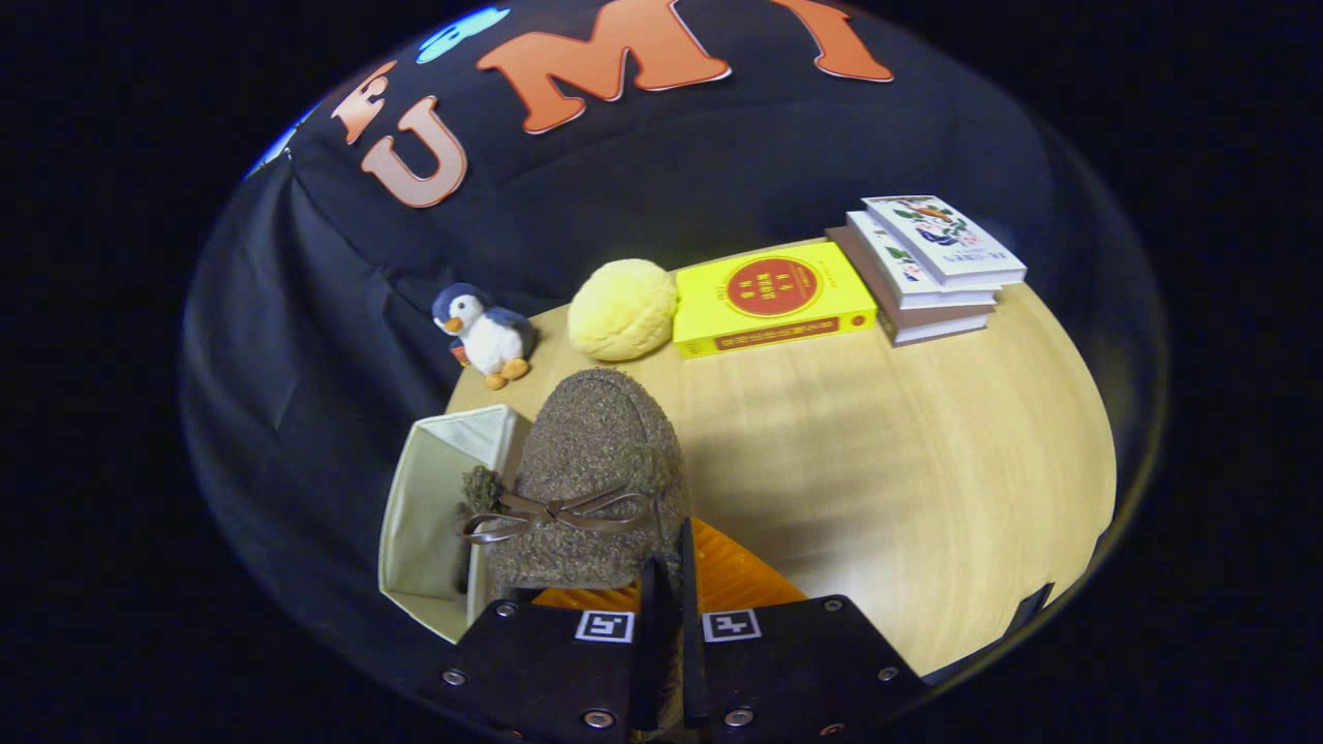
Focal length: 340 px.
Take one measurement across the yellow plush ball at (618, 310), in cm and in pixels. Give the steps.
Actual size ≈ 15.1 cm
Endpoints: (568, 310), (676, 310)
Size in the image = 676 - 568 = 108 px
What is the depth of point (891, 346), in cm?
36.1
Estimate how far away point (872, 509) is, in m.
0.263
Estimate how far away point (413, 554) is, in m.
0.262
